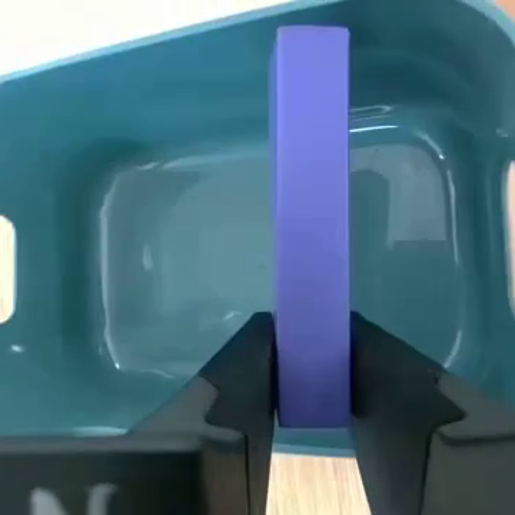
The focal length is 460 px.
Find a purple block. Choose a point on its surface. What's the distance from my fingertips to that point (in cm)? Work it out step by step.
Where the fingertips would meet: at (310, 331), depth: about 10.9 cm
Purple block: at (312, 215), depth: about 8.2 cm
Ahead = object depth - fingertip depth = 8.2 - 10.9 = -2.7 cm
Right of the fingertips: about -0.2 cm
Down from the fingertips: about -2.5 cm
Total distance = sqrt(ahead^2 + right^2 + down^2) = sqrt((-2.7)^2 + (-0.2)^2 + (-2.5)^2) = 3.7 cm
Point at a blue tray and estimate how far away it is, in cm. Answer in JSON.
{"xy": [25, 129], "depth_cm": 14.0}
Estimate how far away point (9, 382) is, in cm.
14.1
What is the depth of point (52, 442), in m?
0.035
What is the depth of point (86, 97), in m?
0.134
